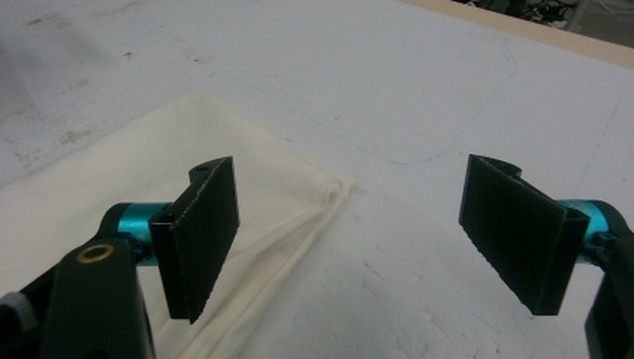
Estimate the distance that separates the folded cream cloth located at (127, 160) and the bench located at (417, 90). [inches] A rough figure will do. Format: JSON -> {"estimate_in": 8}
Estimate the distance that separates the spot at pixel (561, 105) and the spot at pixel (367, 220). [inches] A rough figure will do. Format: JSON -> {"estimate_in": 7}
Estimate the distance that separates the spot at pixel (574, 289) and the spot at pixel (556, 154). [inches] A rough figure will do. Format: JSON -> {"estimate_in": 4}
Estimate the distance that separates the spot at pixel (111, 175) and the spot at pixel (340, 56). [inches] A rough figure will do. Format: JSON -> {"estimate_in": 8}
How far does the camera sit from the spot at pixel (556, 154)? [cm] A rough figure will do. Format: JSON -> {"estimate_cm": 20}
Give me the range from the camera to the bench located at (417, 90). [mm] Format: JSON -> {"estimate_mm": 250}
